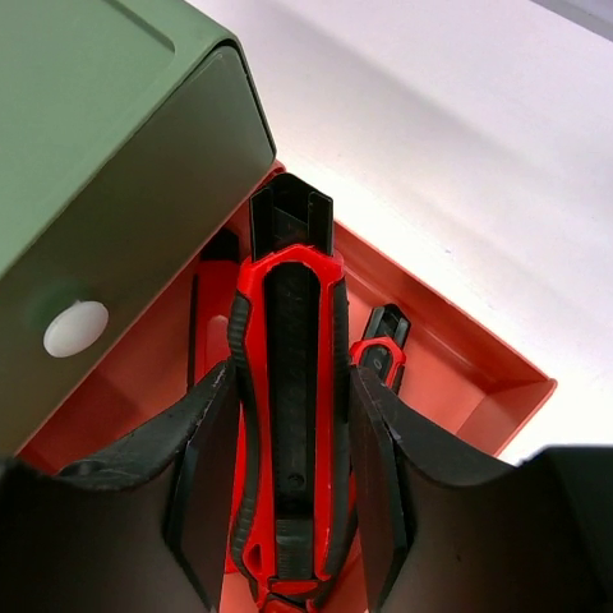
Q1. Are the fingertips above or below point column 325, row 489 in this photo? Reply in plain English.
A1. The fingertips appear above point column 325, row 489 in the photo.

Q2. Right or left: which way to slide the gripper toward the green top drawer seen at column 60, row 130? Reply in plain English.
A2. Relative to my fingers, the green top drawer is on my left.

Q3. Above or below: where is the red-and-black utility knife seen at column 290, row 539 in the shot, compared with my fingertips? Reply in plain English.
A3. In the shot, the red-and-black utility knife seen at column 290, row 539 is below the fingertips.

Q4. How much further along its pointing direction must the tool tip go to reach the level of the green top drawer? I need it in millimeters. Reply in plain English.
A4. Measured along the approach axis, the fingertips are short of the green top drawer by 46 mm.

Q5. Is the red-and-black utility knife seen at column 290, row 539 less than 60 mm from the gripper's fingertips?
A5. Yes.

